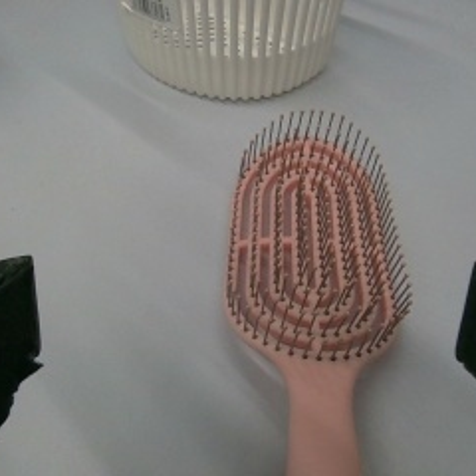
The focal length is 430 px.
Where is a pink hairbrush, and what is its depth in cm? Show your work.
Location: (320, 294)
Endpoints: (227, 294), (409, 294)
Apparent size = 409 - 227 = 182 px
True size ~ 7.8 cm
Distance = focal length * true size / apparent size = 430 * 7.8 / 182 = 18.4 cm
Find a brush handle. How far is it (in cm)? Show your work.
Location: (322, 429)
Endpoints: (291, 420), (354, 418)
Apparent size = sqrt((354 - 291)**2 + (420 - 418)**2) = 63 px
True size ~ 2.0 cm
Distance = focal length * true size / apparent size = 430 * 2.0 / 63 = 13.7 cm
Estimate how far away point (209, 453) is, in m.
0.150
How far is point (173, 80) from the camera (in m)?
0.270
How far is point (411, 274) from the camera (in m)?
0.188
